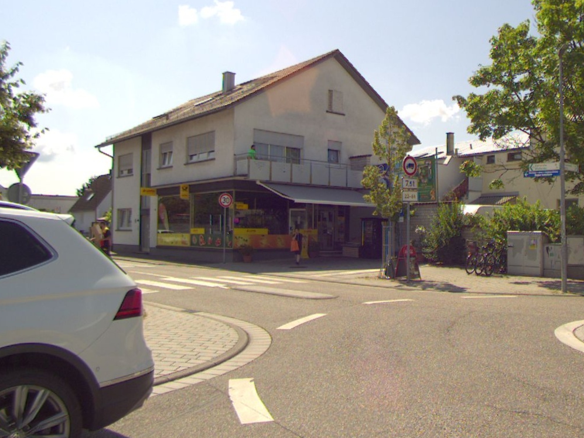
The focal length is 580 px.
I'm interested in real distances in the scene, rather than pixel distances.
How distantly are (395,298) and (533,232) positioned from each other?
9871 mm

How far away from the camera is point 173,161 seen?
31077mm

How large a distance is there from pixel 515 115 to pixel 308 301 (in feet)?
36.3

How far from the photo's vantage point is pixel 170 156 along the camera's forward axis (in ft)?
103

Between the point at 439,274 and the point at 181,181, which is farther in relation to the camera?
the point at 181,181

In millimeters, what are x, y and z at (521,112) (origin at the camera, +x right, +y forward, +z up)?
(8462, 20466, 3776)

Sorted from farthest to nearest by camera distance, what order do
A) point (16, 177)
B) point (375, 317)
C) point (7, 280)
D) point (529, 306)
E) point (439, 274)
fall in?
point (439, 274), point (16, 177), point (529, 306), point (375, 317), point (7, 280)

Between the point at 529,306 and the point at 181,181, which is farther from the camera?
the point at 181,181

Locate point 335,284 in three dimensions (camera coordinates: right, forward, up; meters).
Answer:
(1.20, 15.34, -1.68)

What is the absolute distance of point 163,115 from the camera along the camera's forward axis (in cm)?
3359

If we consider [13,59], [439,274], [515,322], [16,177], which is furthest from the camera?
[439,274]

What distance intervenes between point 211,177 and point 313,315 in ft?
60.7

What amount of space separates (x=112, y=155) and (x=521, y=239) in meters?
27.6

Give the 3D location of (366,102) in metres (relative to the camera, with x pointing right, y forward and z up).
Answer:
(4.16, 31.47, 6.18)

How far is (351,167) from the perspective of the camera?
1143 inches

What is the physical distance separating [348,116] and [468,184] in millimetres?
11913

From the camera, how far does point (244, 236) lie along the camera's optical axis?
87.8ft

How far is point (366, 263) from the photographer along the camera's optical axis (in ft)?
75.1

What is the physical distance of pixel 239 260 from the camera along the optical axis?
24965 mm

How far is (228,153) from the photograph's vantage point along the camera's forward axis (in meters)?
26.5

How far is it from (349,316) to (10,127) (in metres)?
5.66

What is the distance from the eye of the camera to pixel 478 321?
8.70 m

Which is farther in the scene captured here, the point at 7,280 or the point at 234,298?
the point at 234,298
